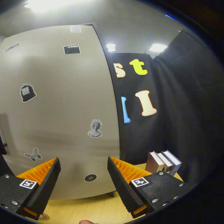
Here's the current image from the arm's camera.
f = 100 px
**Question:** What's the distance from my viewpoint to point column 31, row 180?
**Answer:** 0.050m.

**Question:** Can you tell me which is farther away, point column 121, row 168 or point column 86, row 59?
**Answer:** Point column 86, row 59.

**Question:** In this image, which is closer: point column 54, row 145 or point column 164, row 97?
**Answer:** Point column 54, row 145.

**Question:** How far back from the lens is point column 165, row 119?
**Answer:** 0.878m.

